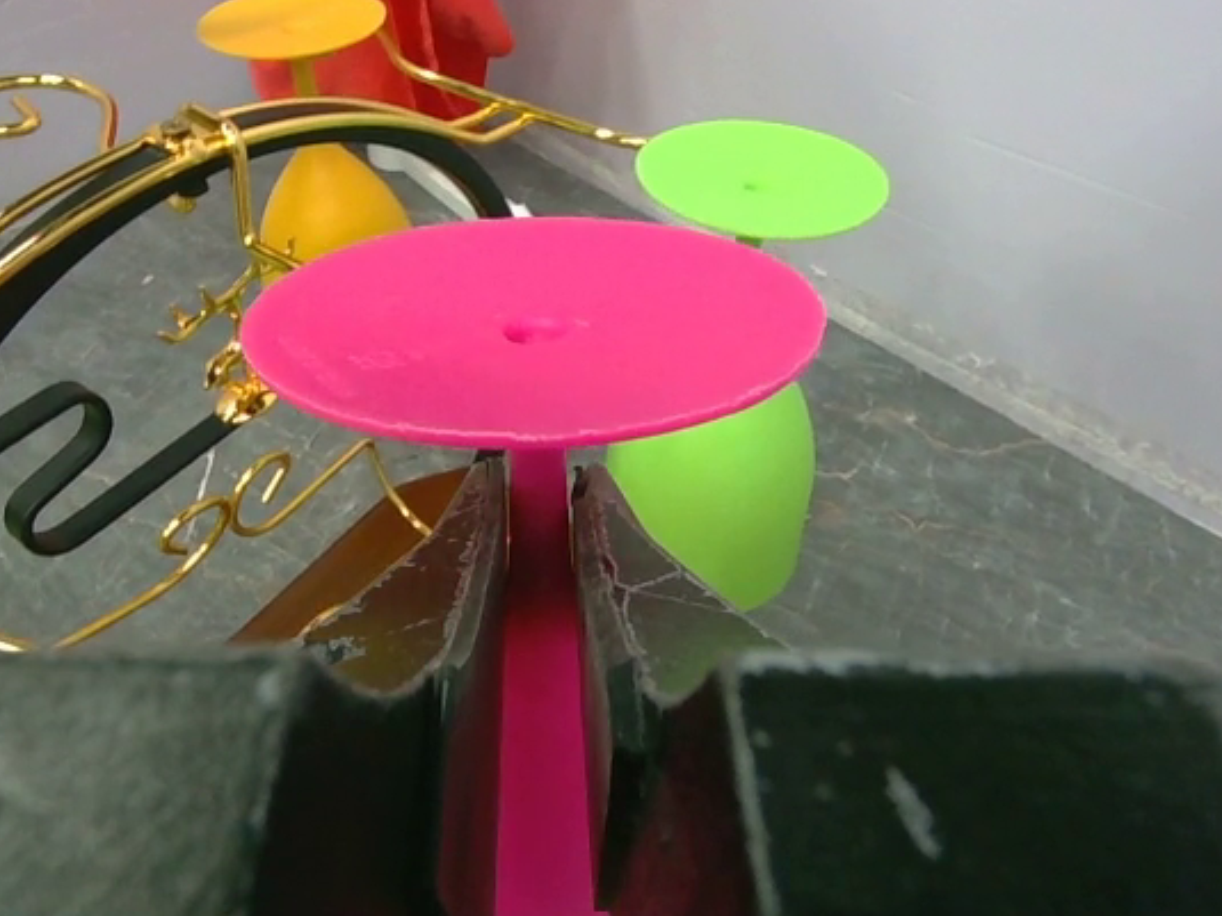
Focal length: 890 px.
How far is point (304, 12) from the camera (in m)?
0.365
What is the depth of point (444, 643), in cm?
7.7
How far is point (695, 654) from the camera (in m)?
0.073
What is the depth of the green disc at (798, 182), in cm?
25.8
